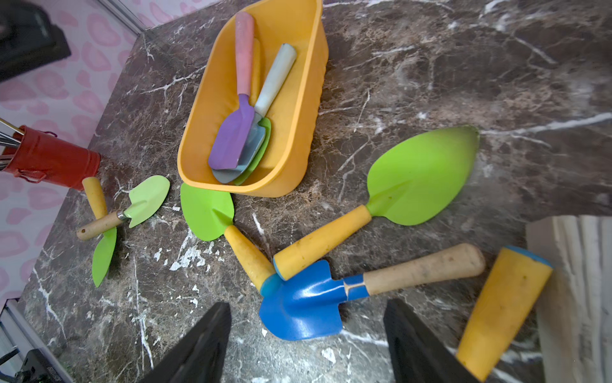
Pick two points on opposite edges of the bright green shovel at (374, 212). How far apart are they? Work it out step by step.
Real size ≈ 19.0 cm
Edge pixels: (305, 268), (477, 130)
Size in the image = √((477 - 305)² + (268 - 130)²) = 221 px
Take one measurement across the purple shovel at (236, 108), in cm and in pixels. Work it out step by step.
Real size ≈ 19.5 cm
Edge pixels: (225, 169), (254, 19)
Size in the image = √((254 - 225)² + (169 - 19)²) = 153 px
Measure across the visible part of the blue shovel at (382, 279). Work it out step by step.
Real size ≈ 20.9 cm
Edge pixels: (260, 318), (479, 250)
Size in the image = √((479 - 260)² + (318 - 250)²) = 229 px
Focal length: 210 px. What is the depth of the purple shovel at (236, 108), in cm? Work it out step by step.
Depth = focal length · real size / size in the image = 210 · 19.5 / 153 = 26.8 cm
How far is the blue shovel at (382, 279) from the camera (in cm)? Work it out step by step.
Depth = focal length · real size / size in the image = 210 · 20.9 / 229 = 19.2 cm
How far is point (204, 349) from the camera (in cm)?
7.2
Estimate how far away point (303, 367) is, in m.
0.205
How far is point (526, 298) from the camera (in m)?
0.137
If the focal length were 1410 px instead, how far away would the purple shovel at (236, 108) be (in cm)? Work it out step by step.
Depth = focal length · real size / size in the image = 1410 · 19.5 / 153 = 179.7 cm
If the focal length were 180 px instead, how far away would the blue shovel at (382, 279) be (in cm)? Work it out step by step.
Depth = focal length · real size / size in the image = 180 · 20.9 / 229 = 16.4 cm
